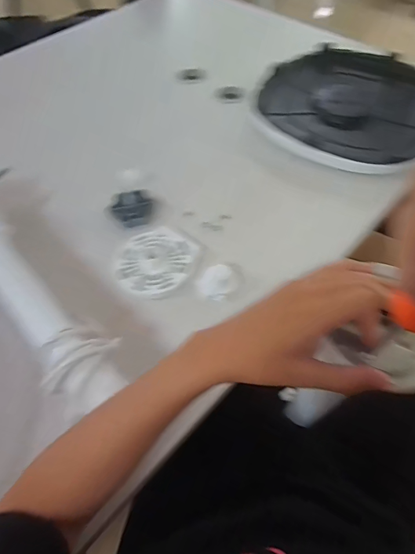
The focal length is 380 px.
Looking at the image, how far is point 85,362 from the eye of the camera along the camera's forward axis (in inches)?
16.71

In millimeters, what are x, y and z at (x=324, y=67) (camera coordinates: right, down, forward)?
(275, -489, 864)

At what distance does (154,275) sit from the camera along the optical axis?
1.850ft

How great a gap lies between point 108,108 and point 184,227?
379 mm

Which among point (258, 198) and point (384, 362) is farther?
point (258, 198)

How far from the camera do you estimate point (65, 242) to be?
2.450ft

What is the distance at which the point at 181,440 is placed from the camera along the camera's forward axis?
455 mm

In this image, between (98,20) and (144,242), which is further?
(98,20)

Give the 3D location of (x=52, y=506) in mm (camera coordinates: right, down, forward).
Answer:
(-128, 191, 327)

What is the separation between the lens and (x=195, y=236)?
0.613 m

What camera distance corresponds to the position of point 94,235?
2.618ft

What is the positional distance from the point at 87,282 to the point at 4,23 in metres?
2.054

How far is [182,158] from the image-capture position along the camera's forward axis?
0.886 m

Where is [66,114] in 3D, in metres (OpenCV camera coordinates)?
(-0.259, -0.301, 0.717)

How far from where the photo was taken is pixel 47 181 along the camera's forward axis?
70.5cm

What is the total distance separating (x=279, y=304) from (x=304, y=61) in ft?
2.661

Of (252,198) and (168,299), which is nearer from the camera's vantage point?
(168,299)

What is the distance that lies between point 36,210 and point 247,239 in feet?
1.275

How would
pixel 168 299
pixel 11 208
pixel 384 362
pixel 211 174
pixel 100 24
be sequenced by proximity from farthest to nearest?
pixel 100 24, pixel 211 174, pixel 11 208, pixel 168 299, pixel 384 362

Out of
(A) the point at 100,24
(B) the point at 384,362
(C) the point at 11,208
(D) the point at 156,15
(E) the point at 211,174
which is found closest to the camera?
(B) the point at 384,362

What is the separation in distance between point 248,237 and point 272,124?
0.886 ft

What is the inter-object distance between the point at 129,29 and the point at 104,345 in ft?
4.201

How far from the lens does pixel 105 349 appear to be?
1.429 ft
